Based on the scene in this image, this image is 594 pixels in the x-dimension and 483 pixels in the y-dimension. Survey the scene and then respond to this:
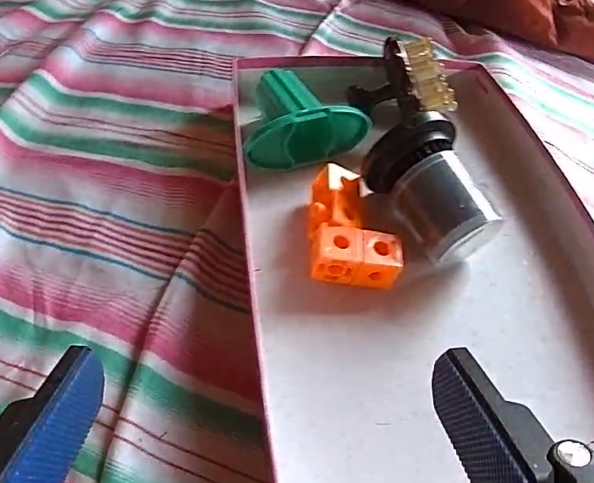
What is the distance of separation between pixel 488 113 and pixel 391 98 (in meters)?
0.080

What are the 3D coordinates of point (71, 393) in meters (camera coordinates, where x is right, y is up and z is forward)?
(-0.048, -0.033, 0.093)

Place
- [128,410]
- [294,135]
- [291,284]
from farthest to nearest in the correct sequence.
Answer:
[294,135] > [291,284] > [128,410]

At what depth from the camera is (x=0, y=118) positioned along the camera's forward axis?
28.3 cm

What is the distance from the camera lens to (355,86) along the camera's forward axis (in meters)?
0.306

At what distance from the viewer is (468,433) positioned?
0.093 meters

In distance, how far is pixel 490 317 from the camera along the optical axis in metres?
0.226

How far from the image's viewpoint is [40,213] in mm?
252

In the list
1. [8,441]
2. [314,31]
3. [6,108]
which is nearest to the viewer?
[8,441]

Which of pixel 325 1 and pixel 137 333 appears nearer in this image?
pixel 137 333

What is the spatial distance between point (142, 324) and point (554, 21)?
477 mm

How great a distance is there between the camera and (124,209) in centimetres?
25.9

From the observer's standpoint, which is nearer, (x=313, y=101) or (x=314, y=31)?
(x=313, y=101)

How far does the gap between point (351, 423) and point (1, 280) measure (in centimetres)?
18.7

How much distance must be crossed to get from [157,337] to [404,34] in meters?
0.348

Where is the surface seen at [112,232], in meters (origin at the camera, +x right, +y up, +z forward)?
(-0.098, 0.004, 0.246)

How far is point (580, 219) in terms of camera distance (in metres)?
0.242

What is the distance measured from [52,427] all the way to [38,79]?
1.045ft

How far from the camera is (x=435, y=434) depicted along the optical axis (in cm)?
18.8

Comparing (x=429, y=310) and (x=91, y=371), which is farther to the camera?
(x=429, y=310)

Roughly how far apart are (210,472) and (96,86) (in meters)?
0.289

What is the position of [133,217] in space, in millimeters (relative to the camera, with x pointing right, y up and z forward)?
(-90, 13, 256)

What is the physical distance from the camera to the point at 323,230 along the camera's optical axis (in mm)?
222
